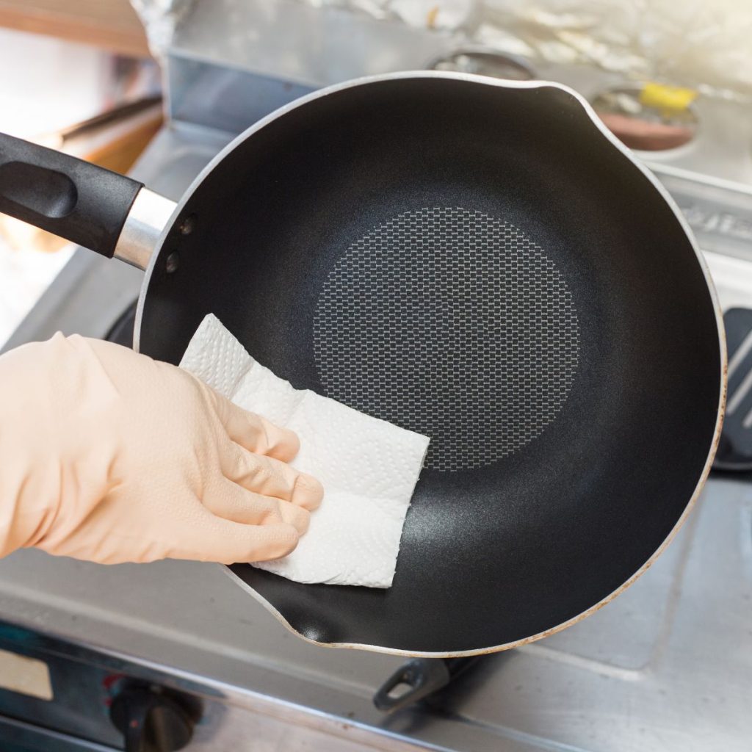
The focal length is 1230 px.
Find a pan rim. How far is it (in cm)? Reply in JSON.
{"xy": [661, 192], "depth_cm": 49.3}
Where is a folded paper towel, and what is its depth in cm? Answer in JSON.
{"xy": [332, 458], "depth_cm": 56.8}
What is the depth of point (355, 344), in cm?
58.9
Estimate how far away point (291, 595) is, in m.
0.537
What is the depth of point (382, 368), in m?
0.588
